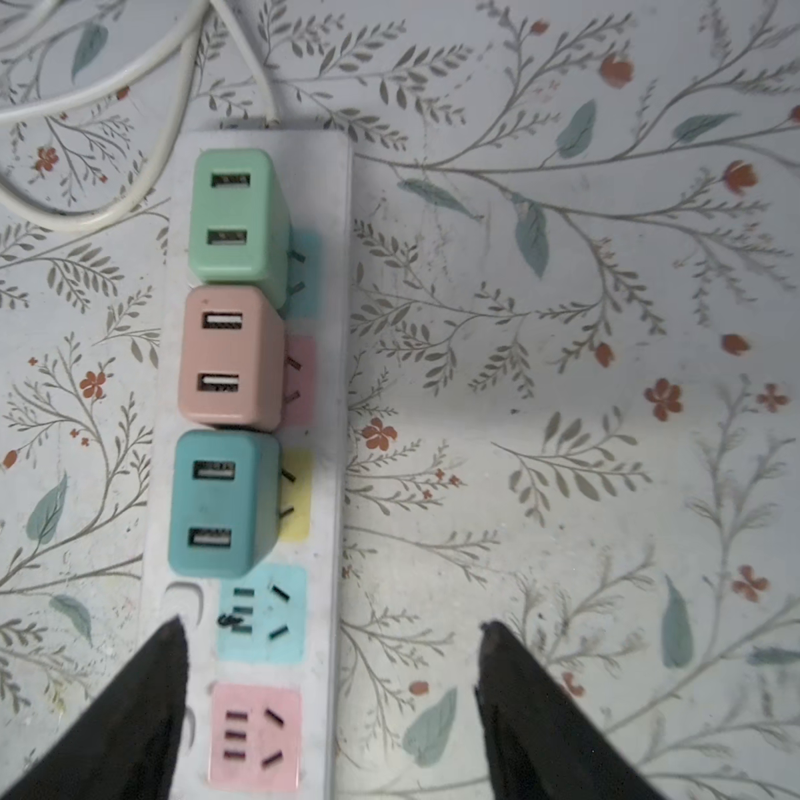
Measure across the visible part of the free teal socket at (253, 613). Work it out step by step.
Physical size ≈ 3.4 cm
Edges: (219, 613), (306, 614)
Apparent size = sqrt((306 - 219)^2 + (614 - 613)^2) = 87 px
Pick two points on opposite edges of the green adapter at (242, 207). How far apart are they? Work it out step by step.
Physical size ≈ 4.1 cm
Edges: (238, 283), (246, 148)
Apparent size = sqrt((246 - 238)^2 + (283 - 148)^2) = 135 px
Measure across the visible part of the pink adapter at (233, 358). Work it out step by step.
Physical size ≈ 4.0 cm
Edges: (228, 425), (240, 286)
Apparent size = sqrt((240 - 228)^2 + (425 - 286)^2) = 140 px
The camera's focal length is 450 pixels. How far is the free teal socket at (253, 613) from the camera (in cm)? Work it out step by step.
Distance = focal length * physical size / apparent size = 450 * 3.4 / 87 = 17.6 cm
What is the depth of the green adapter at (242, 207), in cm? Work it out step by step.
Distance = focal length * physical size / apparent size = 450 * 4.1 / 135 = 13.7 cm
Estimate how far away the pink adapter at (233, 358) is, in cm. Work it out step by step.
Distance = focal length * physical size / apparent size = 450 * 4.0 / 140 = 12.9 cm
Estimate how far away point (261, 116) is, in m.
0.226
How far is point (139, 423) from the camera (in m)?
0.213
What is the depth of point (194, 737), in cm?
16.8
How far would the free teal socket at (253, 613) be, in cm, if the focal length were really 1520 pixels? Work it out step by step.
Distance = focal length * physical size / apparent size = 1520 * 3.4 / 87 = 59.4 cm
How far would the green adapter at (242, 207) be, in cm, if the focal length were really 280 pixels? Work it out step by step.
Distance = focal length * physical size / apparent size = 280 * 4.1 / 135 = 8.5 cm
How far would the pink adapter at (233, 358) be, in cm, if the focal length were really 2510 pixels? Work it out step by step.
Distance = focal length * physical size / apparent size = 2510 * 4.0 / 140 = 71.7 cm
